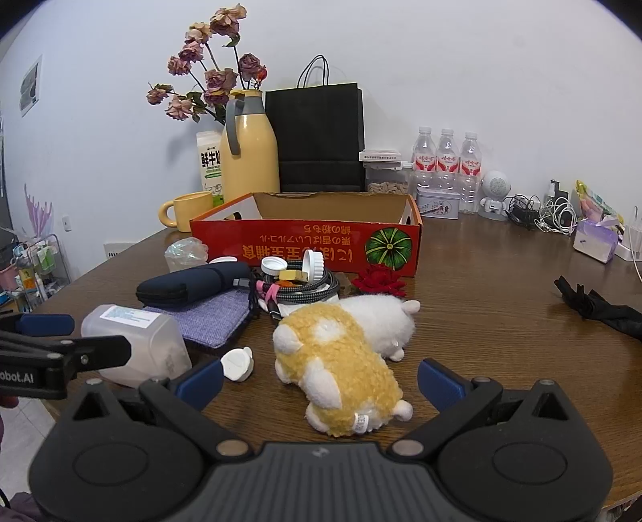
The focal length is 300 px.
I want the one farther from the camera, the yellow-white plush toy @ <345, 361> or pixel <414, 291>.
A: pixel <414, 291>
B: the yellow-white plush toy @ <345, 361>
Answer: A
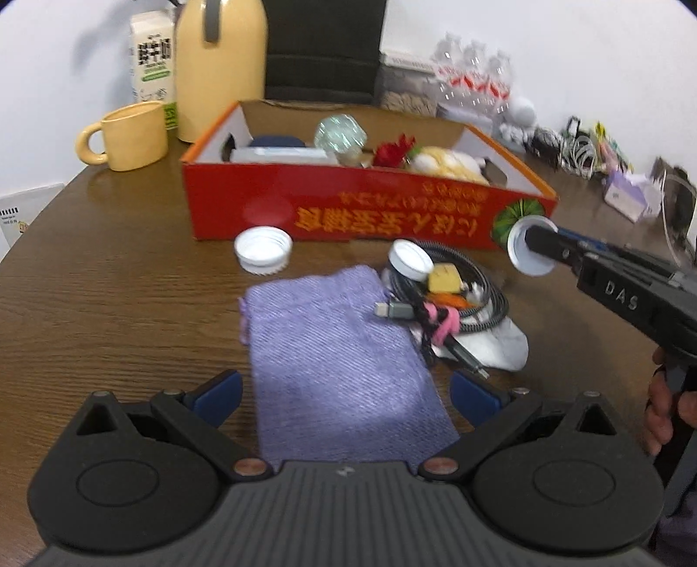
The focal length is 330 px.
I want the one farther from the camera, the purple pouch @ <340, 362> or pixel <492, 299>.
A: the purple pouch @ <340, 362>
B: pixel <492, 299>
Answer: B
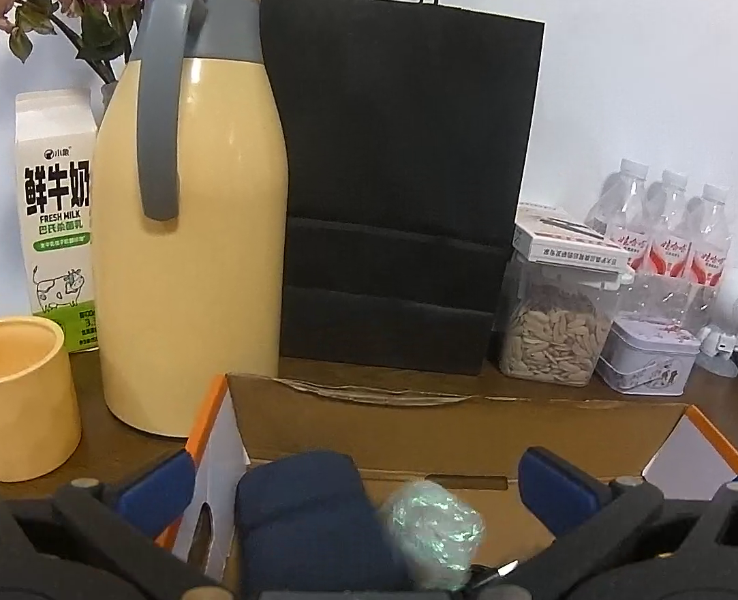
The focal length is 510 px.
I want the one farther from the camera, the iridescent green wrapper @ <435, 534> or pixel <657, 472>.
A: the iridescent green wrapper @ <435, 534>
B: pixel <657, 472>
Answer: B
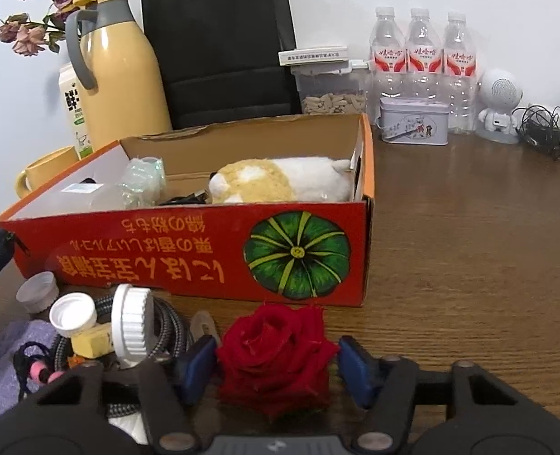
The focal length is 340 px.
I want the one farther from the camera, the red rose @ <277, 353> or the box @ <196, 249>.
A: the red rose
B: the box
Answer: B
